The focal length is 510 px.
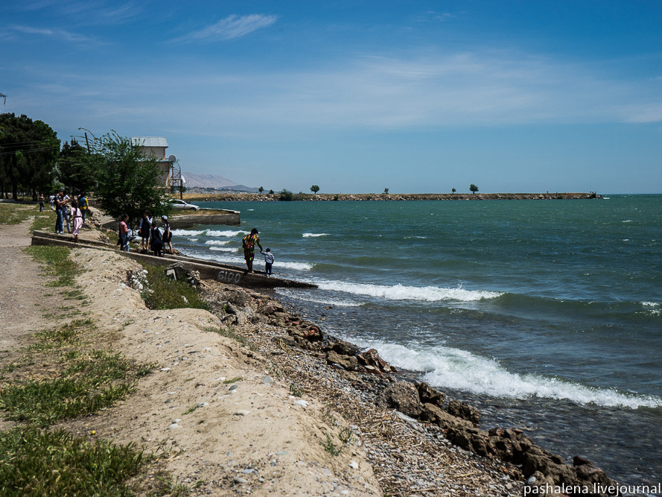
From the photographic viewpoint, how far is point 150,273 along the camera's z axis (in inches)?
586

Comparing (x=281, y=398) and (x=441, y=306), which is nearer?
(x=281, y=398)

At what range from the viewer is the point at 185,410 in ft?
17.6

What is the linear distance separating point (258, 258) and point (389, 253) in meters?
9.34

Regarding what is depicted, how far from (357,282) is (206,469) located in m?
18.9

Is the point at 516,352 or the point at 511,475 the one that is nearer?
the point at 511,475

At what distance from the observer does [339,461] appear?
15.8 feet

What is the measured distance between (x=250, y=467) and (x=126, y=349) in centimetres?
410

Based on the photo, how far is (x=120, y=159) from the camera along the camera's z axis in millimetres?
26347

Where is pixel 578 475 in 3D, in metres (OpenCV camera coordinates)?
(3.10, 2.84, 6.40)

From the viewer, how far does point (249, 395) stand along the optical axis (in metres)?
5.66

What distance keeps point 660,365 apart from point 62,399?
487 inches

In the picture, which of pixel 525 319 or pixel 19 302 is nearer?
pixel 19 302

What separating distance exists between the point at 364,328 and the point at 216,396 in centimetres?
924

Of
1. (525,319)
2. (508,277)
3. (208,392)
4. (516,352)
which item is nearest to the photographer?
(208,392)

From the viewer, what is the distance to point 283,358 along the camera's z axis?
9724 millimetres

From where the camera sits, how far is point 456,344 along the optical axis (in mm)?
13080

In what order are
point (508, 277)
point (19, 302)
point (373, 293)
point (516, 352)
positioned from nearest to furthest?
1. point (19, 302)
2. point (516, 352)
3. point (373, 293)
4. point (508, 277)

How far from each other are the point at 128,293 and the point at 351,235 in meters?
38.9

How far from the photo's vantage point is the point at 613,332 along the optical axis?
1469 cm

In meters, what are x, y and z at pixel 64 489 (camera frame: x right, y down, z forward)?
(-2.10, 1.89, 3.94)

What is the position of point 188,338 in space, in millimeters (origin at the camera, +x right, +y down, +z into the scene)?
(-2203, 1389, 7751)

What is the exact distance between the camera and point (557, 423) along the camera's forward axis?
28.1ft
